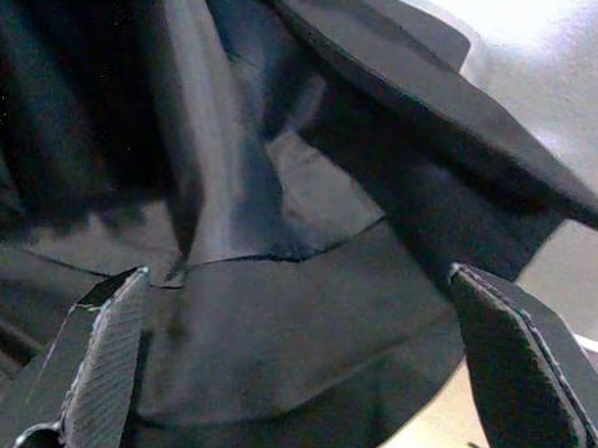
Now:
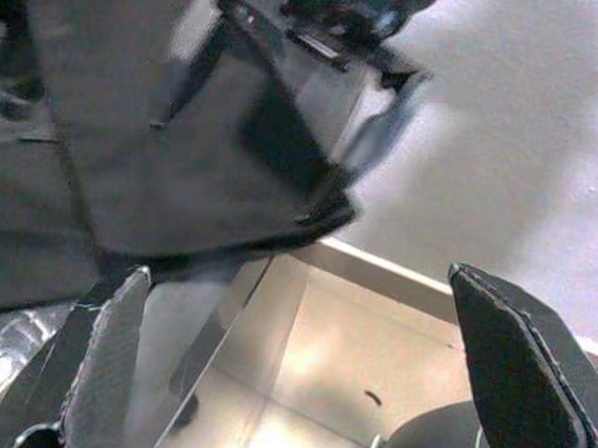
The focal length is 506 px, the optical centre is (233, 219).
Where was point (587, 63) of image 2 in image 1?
out of view
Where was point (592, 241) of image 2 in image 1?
out of view
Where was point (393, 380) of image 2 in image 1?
hidden
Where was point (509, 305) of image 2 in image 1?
on the gripper
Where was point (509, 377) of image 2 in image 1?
on the gripper
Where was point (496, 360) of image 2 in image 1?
on the gripper
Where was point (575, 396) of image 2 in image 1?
on the gripper
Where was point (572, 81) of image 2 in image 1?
out of view
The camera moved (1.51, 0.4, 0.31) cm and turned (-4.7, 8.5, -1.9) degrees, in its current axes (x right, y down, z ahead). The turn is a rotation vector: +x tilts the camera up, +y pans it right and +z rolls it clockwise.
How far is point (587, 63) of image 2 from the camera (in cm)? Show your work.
Match in image 1: out of view, so can't triangulate
Depth by eye ≈ 56.2 cm
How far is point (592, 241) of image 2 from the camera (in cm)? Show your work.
Match in image 1: out of view, so can't triangulate
Depth by eye ≈ 70.9 cm
